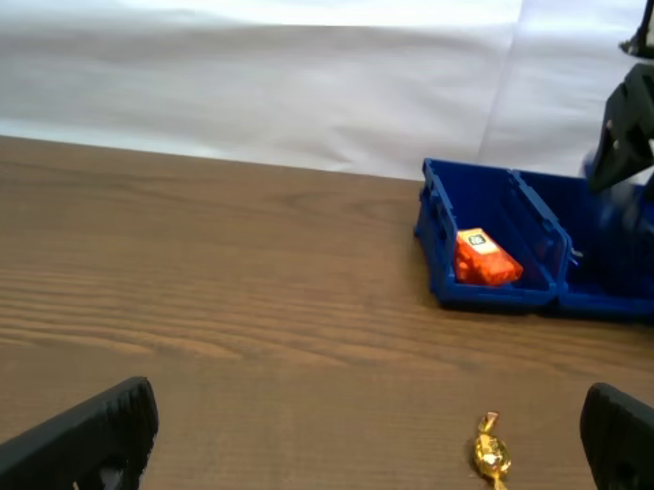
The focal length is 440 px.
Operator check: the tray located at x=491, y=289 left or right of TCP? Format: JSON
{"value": "right"}
